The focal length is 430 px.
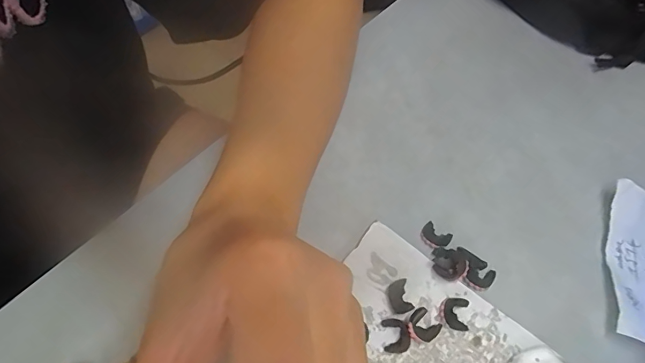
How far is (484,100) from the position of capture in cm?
30.3

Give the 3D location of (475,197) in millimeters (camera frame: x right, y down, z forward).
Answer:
(91, 10, 256)

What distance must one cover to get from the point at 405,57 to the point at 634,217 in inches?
7.20

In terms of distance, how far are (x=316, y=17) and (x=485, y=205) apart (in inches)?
5.92

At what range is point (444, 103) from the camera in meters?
0.302

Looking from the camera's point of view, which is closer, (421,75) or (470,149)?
(470,149)

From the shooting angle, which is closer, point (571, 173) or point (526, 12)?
point (571, 173)

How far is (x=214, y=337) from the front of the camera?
13.3 cm

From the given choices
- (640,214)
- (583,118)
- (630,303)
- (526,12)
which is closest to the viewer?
(630,303)

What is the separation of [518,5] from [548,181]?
0.175 metres

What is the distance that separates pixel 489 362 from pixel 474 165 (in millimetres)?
119

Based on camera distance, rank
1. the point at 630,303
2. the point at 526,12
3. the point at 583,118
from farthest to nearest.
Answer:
the point at 526,12, the point at 583,118, the point at 630,303

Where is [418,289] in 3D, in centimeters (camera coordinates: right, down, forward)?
(4.9, 5.5, 21.9)

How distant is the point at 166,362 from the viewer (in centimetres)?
12.8

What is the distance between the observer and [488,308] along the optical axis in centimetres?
21.7

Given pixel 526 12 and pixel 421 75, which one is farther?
pixel 526 12

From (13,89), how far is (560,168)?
17.78 inches

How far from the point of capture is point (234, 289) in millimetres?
114

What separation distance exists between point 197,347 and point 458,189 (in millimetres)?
181

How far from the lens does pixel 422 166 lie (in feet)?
0.881

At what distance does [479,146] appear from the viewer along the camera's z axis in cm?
28.2

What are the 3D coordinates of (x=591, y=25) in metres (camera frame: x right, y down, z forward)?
(0.208, -0.121, 0.333)

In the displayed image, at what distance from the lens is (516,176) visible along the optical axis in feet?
0.880
